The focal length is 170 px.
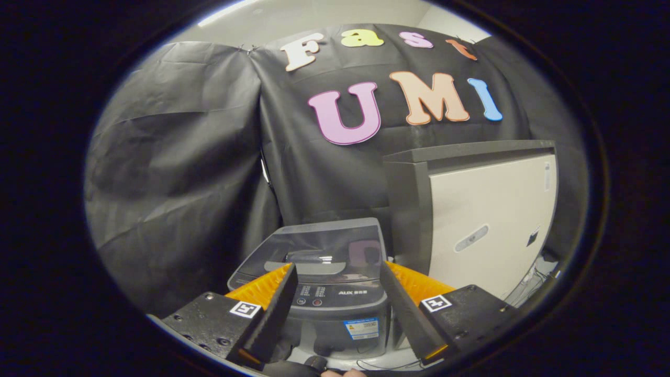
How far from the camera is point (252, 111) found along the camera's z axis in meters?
0.35

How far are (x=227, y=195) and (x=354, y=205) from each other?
1.029 ft

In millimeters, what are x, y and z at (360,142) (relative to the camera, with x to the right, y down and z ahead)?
(50, -144, 384)

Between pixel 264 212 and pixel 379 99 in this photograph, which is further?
pixel 264 212

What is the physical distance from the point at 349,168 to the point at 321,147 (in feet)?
0.30

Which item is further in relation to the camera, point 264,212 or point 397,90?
point 264,212

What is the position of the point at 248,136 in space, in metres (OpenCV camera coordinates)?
(-0.228, -0.170, 0.365)

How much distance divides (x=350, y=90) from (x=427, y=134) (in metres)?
0.22

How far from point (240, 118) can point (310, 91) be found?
0.19 meters

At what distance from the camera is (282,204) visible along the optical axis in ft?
1.39

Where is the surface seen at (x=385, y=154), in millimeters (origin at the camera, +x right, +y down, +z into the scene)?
(109, -112, 385)

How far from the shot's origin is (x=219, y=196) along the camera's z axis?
0.33 m

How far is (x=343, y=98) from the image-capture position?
1.154 feet

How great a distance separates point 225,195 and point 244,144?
5.92 inches

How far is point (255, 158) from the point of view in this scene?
396 mm

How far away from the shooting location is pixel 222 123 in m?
0.31

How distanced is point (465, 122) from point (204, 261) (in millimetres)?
705

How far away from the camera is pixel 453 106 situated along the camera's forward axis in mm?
294

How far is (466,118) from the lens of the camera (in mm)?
297

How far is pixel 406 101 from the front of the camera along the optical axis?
1.056ft
